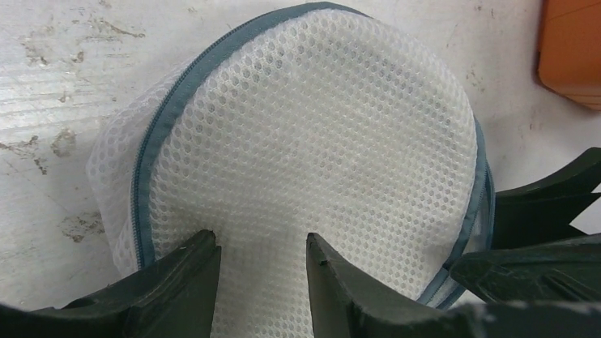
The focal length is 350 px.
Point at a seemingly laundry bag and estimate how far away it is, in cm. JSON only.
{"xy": [305, 134], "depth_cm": 14.2}
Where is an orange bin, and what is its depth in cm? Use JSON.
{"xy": [577, 38], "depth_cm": 28.0}
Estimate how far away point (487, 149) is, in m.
0.289
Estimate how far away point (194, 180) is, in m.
0.129
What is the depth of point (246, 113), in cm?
12.7
